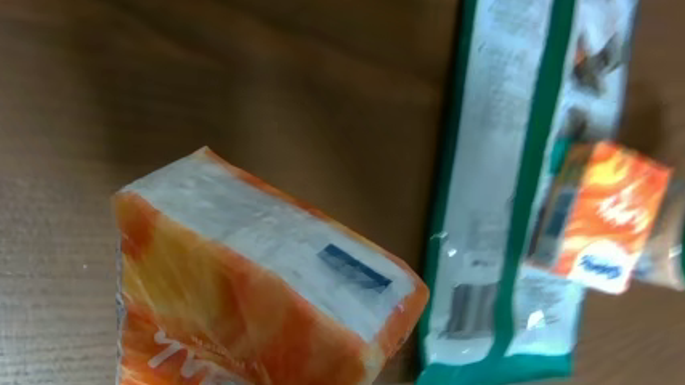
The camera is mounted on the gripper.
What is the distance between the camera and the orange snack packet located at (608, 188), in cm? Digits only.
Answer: 27.8
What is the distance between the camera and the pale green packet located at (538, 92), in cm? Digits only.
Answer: 27.4
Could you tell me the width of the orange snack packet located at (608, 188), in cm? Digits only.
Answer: 5.8
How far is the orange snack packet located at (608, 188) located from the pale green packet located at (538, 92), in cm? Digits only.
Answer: 6.4
